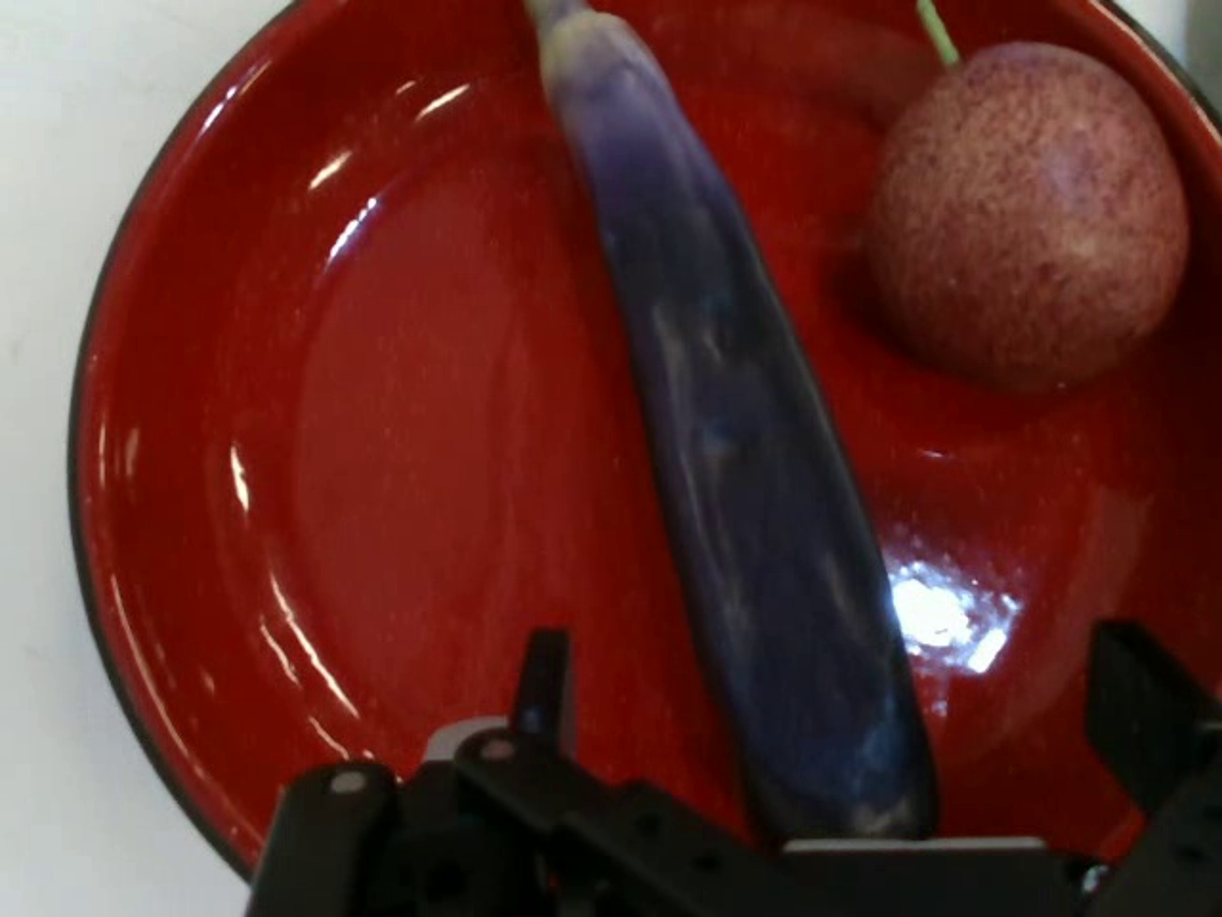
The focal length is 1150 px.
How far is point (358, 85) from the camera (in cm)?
27.1
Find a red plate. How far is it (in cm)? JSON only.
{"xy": [358, 440], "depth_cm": 26.6}
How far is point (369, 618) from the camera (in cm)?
25.5
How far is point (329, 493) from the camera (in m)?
0.263
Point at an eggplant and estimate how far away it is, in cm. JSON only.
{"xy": [791, 616], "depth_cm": 20.9}
